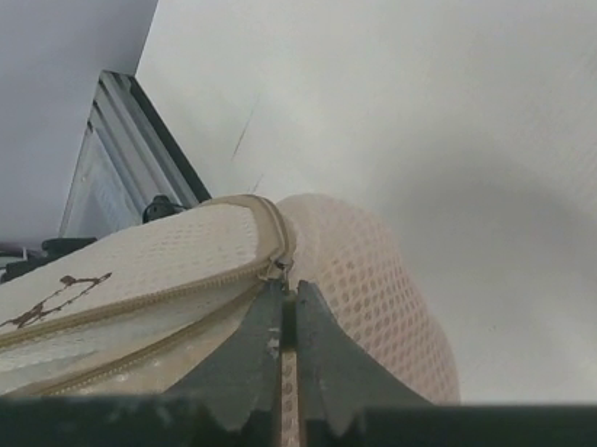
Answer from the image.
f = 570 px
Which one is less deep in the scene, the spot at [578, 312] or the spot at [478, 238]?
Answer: The spot at [578, 312] is nearer.
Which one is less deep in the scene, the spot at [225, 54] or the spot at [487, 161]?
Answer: The spot at [487, 161] is nearer.
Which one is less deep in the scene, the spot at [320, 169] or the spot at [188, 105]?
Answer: The spot at [320, 169] is nearer.
